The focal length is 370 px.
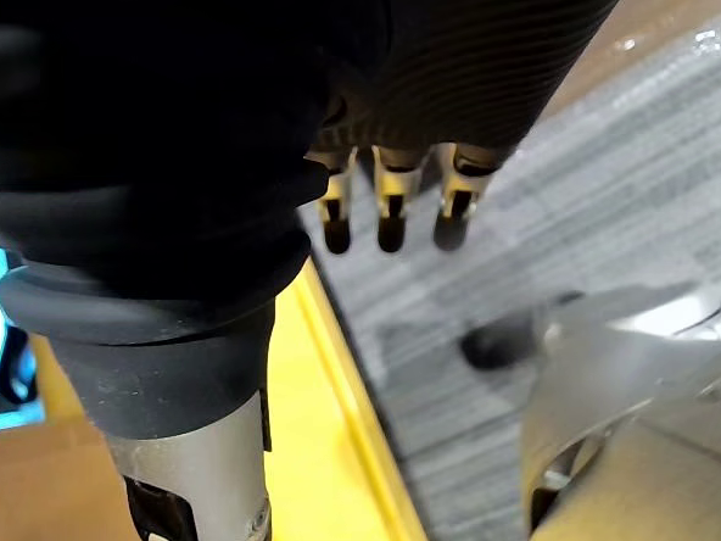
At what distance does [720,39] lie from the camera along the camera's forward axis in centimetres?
52.7

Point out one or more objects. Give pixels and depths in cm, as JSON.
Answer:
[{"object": "floor", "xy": [596, 198], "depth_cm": 54.8}]

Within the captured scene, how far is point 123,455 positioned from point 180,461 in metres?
0.01

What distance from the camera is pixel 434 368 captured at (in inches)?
23.09

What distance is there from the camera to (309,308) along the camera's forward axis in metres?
0.47

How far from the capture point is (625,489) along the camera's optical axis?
0.342ft

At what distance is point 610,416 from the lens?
133mm

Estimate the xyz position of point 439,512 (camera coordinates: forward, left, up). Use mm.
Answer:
(559, -120, -372)

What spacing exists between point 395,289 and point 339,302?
10.2cm

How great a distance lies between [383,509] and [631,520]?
0.37m

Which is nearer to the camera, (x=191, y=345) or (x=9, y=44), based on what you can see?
(x=9, y=44)

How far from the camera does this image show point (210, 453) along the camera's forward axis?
0.07m

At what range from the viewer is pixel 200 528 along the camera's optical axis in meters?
0.08

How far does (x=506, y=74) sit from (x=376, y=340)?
0.56 meters

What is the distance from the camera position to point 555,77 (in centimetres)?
8.2

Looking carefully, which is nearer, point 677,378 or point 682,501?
point 682,501

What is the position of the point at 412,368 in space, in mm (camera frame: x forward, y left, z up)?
(596, -83, -159)

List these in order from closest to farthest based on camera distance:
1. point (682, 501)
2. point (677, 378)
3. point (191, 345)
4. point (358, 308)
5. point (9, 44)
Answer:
point (9, 44), point (191, 345), point (682, 501), point (677, 378), point (358, 308)
